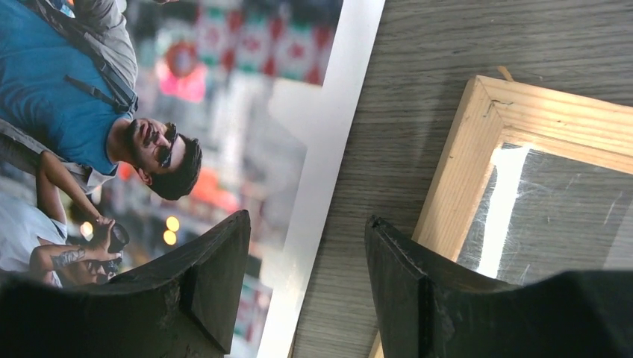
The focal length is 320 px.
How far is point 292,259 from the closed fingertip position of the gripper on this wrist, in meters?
0.024

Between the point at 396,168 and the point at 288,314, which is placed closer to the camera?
the point at 396,168

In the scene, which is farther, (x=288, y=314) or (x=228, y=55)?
(x=288, y=314)

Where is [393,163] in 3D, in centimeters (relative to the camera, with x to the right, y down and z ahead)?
(3.5, -0.8, 14.1)

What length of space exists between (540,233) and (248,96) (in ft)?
0.452

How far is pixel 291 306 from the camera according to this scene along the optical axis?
16.6 centimetres

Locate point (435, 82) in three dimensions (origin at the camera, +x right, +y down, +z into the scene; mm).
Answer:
(50, -41, 131)

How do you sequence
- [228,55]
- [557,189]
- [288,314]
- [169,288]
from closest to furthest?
[169,288] < [557,189] < [228,55] < [288,314]

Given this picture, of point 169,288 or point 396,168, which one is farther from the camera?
point 396,168

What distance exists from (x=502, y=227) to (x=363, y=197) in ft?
0.193

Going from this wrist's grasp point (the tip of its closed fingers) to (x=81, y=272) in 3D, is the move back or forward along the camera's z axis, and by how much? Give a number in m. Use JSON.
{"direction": "forward", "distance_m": 0.049}

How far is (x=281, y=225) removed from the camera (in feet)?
0.521

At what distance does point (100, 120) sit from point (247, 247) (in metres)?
0.104

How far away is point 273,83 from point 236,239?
7.1 cm

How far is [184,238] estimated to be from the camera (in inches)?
6.85

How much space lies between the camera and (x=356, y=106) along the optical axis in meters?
0.140

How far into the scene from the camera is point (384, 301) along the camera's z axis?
11.1 centimetres

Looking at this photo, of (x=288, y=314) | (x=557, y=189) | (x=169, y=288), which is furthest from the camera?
(x=288, y=314)

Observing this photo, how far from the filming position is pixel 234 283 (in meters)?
0.124

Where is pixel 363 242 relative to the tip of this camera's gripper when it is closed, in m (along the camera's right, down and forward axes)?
(0.027, 0.010, 0.002)

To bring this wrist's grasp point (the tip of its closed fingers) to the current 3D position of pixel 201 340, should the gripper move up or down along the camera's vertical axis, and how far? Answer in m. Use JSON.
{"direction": "down", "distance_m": 0.025}

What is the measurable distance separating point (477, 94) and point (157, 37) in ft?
0.474

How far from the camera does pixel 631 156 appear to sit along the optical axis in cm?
11.4

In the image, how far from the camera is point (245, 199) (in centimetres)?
16.1

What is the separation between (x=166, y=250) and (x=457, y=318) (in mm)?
164

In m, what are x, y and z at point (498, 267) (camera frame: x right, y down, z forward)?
(0.079, 0.036, 0.136)

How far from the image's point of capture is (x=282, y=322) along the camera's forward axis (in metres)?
0.169
